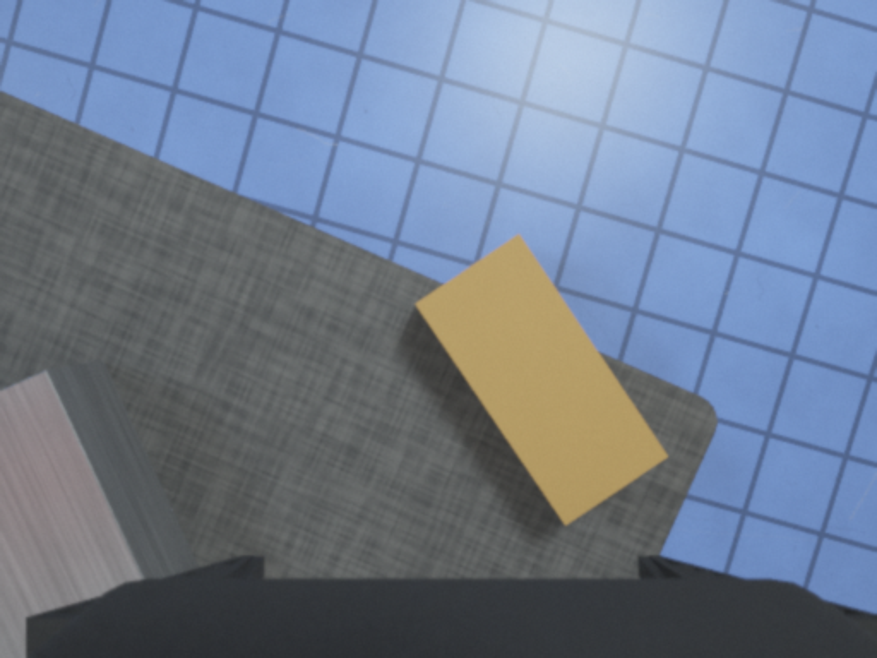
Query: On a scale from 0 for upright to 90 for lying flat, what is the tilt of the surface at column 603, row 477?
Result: About 90 degrees.
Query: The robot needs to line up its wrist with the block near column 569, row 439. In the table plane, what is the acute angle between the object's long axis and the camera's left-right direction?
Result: About 56 degrees.
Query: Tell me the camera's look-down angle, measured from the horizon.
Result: About 87 degrees.
